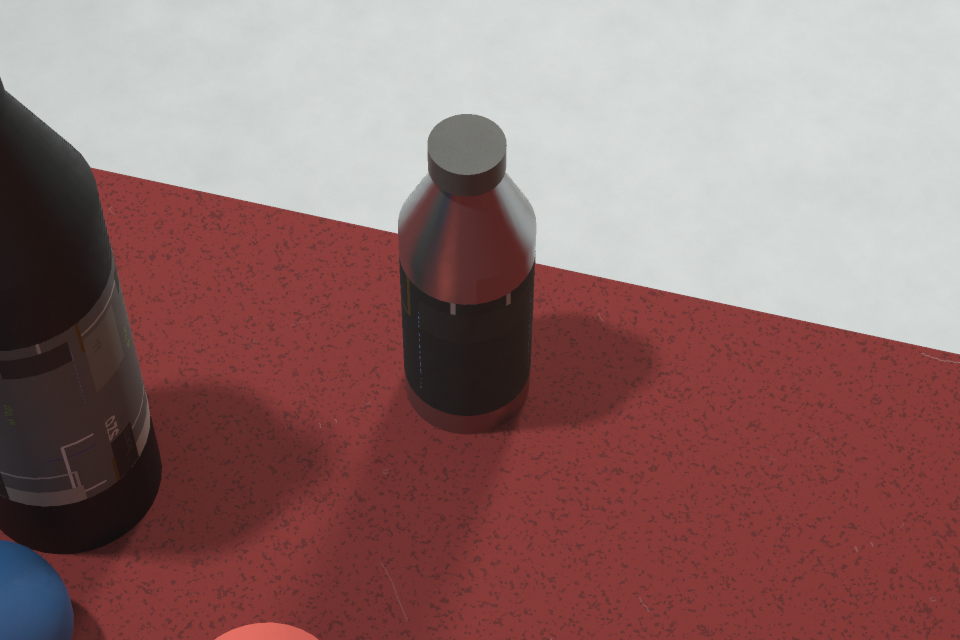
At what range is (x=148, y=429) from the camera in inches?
33.11

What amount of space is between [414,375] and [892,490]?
210 millimetres

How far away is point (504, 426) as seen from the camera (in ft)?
2.926

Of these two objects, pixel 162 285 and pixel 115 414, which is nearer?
pixel 115 414

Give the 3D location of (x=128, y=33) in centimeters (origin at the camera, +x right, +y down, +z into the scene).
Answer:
(-33.6, -27.4, 196.2)

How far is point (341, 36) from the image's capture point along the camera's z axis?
6.434ft

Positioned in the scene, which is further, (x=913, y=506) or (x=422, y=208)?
(x=913, y=506)

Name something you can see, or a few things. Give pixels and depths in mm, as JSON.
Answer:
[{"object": "bottle", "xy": [467, 281], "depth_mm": 798}]

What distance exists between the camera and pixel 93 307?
744 millimetres

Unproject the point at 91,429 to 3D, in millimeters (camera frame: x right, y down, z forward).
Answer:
(-150, 42, 790)

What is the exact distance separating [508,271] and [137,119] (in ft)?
3.801

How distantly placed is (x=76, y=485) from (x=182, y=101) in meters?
1.138

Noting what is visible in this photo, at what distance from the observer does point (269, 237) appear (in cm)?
95.1

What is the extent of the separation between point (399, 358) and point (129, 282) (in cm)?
13.1

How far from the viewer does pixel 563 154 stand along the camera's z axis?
187.8cm

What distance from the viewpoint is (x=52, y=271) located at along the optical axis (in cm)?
70.9

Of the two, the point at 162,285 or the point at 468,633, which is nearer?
the point at 468,633

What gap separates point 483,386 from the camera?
2.821ft
